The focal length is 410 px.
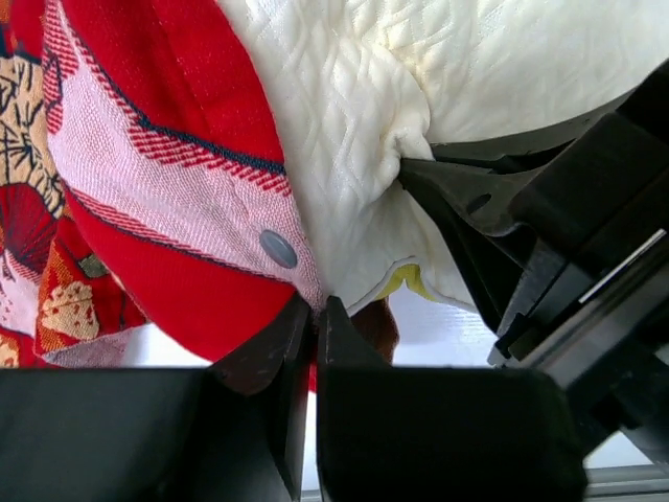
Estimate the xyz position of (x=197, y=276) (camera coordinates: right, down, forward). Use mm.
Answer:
(-48, 8, 144)

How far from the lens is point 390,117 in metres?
0.154

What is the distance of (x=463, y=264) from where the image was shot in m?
0.152

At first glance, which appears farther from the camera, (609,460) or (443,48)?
(609,460)

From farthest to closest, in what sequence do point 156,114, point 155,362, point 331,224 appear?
1. point 155,362
2. point 331,224
3. point 156,114

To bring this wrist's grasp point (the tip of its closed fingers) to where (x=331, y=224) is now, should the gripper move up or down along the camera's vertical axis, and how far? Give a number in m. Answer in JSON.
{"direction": "up", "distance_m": 0.027}

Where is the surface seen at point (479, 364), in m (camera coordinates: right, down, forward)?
(0.098, 0.074, 0.276)

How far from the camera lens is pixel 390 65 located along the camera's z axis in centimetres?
15.1

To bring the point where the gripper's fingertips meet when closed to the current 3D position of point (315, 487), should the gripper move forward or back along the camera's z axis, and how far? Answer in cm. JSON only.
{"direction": "forward", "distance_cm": 15.5}

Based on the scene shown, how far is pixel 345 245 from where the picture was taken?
149mm

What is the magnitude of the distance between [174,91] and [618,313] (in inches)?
4.37

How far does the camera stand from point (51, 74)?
116 mm

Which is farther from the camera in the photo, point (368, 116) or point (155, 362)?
point (155, 362)

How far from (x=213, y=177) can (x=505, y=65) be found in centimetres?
12.0

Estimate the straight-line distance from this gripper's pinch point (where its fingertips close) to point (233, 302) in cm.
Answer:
3.1

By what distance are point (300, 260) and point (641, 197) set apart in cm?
8.9

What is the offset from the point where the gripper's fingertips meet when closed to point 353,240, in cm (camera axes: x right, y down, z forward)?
(1.3, -2.2, 0.2)

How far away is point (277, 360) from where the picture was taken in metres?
0.085

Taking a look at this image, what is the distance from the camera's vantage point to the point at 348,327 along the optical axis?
4.18 inches

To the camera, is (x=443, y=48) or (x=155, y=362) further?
(x=155, y=362)

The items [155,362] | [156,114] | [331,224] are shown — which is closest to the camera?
[156,114]

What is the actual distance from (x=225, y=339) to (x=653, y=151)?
143 millimetres

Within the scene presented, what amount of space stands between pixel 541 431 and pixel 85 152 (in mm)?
134

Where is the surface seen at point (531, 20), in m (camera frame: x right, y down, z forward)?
(0.073, -0.087, 0.151)

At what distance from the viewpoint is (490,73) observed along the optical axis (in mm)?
160

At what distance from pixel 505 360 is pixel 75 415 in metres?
0.117

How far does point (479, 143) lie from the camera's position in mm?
136
